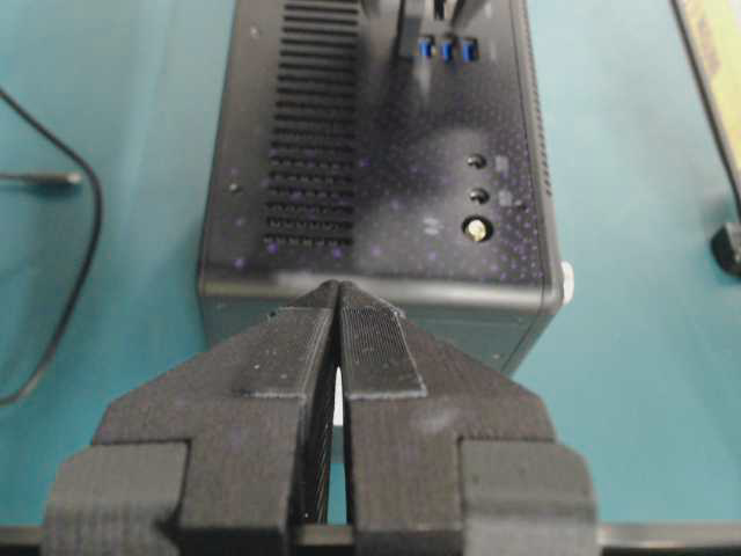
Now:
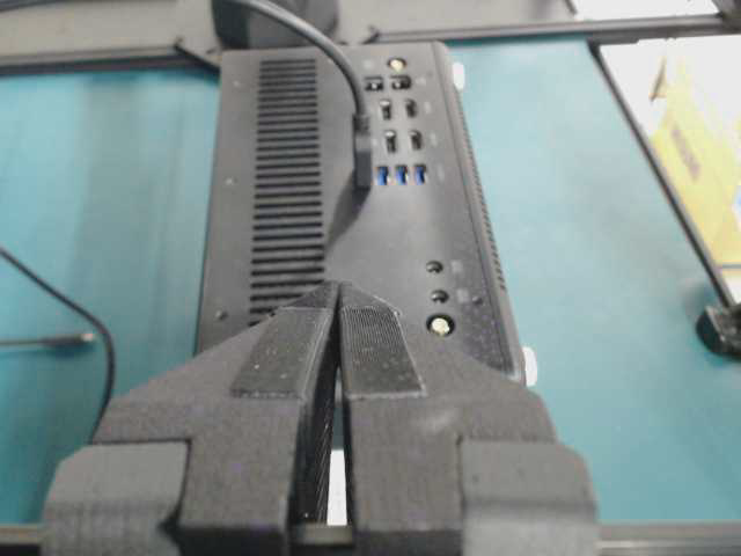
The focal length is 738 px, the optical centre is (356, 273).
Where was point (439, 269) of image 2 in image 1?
[481, 164]
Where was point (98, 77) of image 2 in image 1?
out of view
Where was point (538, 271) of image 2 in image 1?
[558, 162]
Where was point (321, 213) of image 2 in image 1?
[354, 82]
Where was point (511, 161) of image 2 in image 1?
[543, 36]
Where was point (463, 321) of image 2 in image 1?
[503, 227]
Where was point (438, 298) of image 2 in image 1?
[477, 197]
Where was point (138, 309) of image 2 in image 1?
[129, 154]
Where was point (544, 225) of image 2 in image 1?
[570, 112]
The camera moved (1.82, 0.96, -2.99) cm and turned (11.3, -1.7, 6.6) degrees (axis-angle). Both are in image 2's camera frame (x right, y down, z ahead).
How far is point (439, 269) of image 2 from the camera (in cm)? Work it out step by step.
Match in image 1: (481, 164)
Lens distortion: small
Without the rotation = (481, 164) rotated by (-11.3, 1.7, -6.6) degrees = (497, 295)
Disparity in x = 497 - 439 = 58 px
Pixels from centre = 497 - 356 = 141 px
Depth = (focal length * move right - pixels from centre * move ahead) / disparity = (738 * 1.82 - 141 * (-2.99)) / 58 = (1343.16 - (-421.59)) / 58 = 1764.75 / 58 = 30.4 cm
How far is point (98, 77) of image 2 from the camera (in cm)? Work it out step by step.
Match in image 1: out of view, so can't triangulate
Estimated depth ~ 73.7 cm
